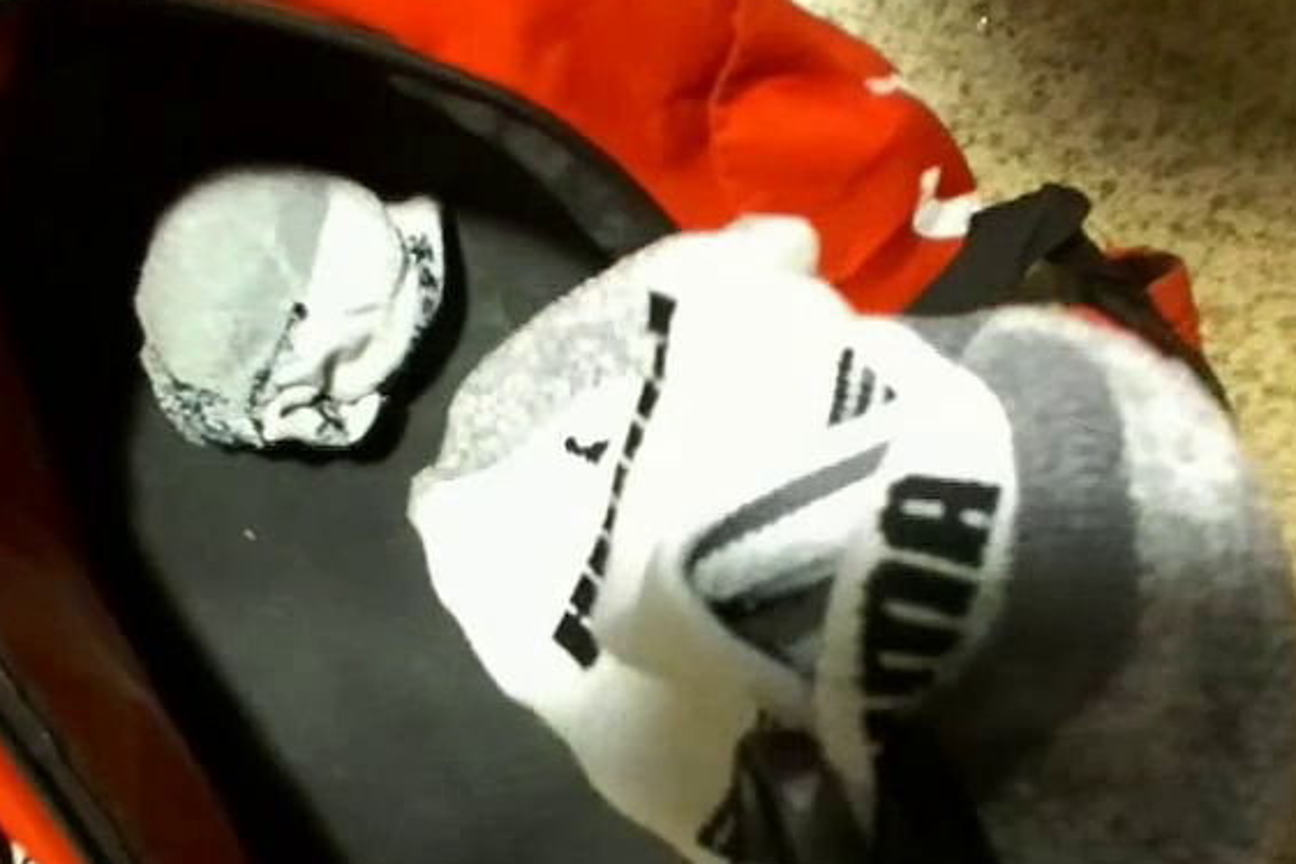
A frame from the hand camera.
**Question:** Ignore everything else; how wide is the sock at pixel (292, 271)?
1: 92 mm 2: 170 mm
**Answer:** 1

